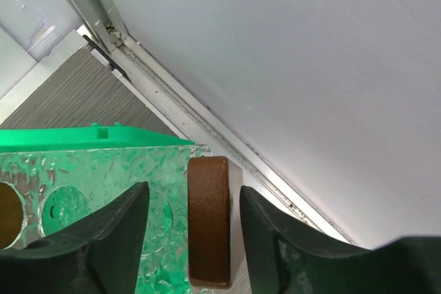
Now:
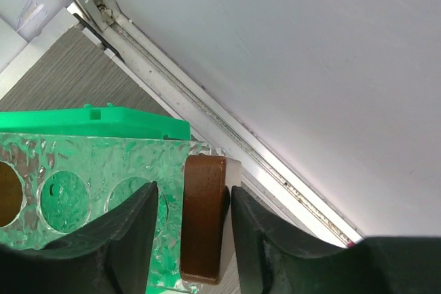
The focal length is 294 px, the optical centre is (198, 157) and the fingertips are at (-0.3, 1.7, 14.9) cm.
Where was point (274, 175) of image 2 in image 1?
[279, 197]
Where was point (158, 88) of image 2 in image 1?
[164, 108]
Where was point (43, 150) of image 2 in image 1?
[43, 167]
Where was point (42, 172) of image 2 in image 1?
[43, 189]
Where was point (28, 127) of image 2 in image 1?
[31, 145]
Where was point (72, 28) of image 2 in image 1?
[81, 49]
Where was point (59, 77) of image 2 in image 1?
[66, 96]
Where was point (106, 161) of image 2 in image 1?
[108, 173]
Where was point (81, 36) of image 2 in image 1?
[90, 56]
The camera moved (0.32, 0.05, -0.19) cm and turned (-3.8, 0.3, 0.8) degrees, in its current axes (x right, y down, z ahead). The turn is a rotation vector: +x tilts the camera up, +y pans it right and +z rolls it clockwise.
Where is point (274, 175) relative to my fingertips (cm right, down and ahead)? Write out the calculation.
Match in image 1: (279, 197)
Lens distortion: small
Without the rotation = (279, 197) rotated by (3.8, -0.3, -0.8) degrees = (277, 176)
Parallax in x = 277 − 274 = 3 px, too small to triangulate
Estimated depth ≈ 30.4 cm
Right of the camera = (x − centre x) × depth ÷ focal length = (274 − 198) × 30.4 ÷ 294 = 7.9 cm
Down from the camera = (y − centre y) × depth ÷ focal length = (175 − 157) × 30.4 ÷ 294 = 1.9 cm
From the fingertips = (right, down, depth) − fingertips = (7.9, 1.9, 30.4) − (-0.3, 1.7, 14.9) = (8.2, 0.2, 15.5) cm
Would closing now pinch that exact spot? no
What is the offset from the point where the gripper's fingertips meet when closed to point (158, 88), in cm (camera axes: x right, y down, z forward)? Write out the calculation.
Match in image 1: (164, 108)
Lens distortion: small
Without the rotation = (164, 108) rotated by (3.8, -0.3, -0.8) degrees = (161, 88)
Parallax in x = 161 − 158 = 3 px, too small to triangulate
Estimated depth ≈ 30.1 cm
Right of the camera = (x − centre x) × depth ÷ focal length = (158 − 198) × 30.1 ÷ 294 = -4.1 cm
Down from the camera = (y − centre y) × depth ÷ focal length = (88 − 157) × 30.1 ÷ 294 = -7.1 cm
From the fingertips = (right, down, depth) − fingertips = (-4.1, -7.1, 30.1) − (-0.3, 1.7, 14.9) = (-3.8, -8.8, 15.2) cm
Would closing now pinch that exact spot? no
